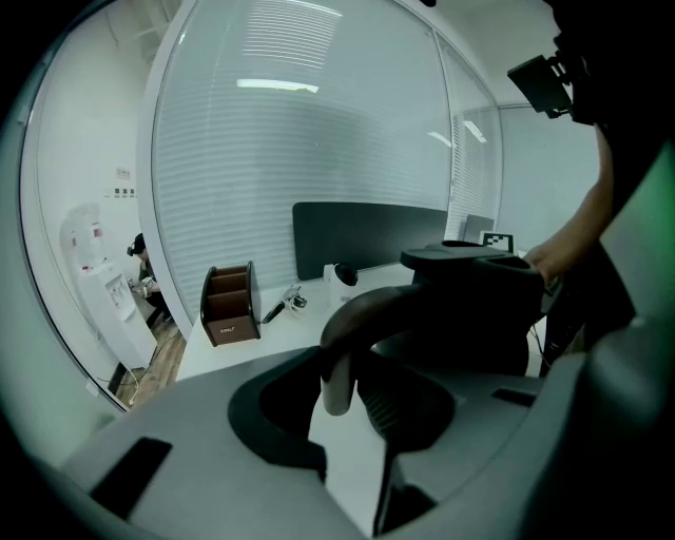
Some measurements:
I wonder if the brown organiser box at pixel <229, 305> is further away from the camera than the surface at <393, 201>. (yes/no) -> No.
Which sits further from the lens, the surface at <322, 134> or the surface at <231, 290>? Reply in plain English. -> Depth comparison of the surface at <231, 290> and the surface at <322, 134>: the farther is the surface at <322, 134>.
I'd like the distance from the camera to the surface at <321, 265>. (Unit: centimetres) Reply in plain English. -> The range from the camera to the surface at <321, 265> is 51.6cm.
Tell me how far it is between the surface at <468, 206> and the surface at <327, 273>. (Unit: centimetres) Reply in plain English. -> The estimated distance from the surface at <327, 273> to the surface at <468, 206> is 112.1cm.
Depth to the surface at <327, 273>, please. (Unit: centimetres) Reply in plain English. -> In this image, the depth of the surface at <327, 273> is roughly 52.6cm.
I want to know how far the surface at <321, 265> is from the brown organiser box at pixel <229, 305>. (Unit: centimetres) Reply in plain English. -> Between the surface at <321, 265> and the brown organiser box at pixel <229, 305>, the distance is 29.6cm.
